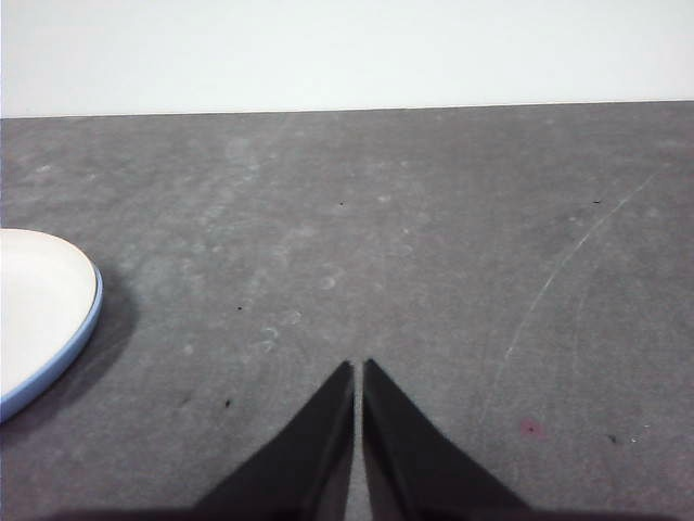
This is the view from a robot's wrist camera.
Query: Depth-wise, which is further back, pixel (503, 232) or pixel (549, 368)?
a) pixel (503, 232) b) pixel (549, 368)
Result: a
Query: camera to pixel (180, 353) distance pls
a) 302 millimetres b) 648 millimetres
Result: a
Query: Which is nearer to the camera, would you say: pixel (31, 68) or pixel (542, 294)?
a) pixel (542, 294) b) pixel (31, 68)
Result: a
